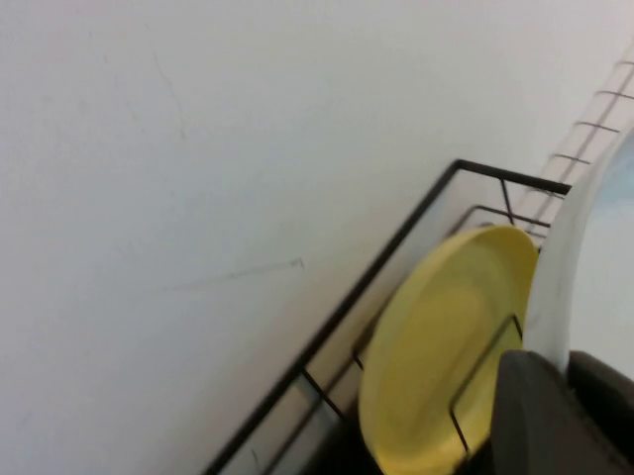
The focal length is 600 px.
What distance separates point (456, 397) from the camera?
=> 44.5 centimetres.
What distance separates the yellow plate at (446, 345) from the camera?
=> 42.3 centimetres.
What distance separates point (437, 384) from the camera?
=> 42.9 centimetres.
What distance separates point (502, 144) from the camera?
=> 54.3 centimetres.
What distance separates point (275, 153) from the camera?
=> 35.3 centimetres.
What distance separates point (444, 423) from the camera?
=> 44.3 centimetres.
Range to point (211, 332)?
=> 36.4 centimetres.
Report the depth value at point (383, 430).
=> 39.2 centimetres.
